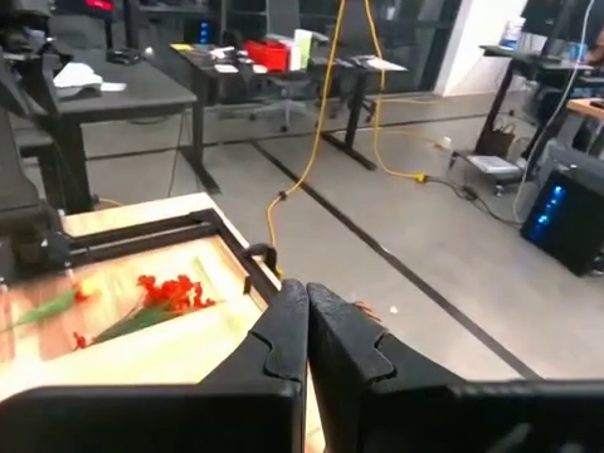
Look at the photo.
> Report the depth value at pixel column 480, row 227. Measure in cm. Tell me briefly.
About 299 centimetres from the camera.
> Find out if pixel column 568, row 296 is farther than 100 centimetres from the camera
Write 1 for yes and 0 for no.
1
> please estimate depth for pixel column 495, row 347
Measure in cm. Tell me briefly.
203 centimetres, roughly.
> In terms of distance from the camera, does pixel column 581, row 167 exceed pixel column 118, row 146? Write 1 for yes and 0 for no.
0
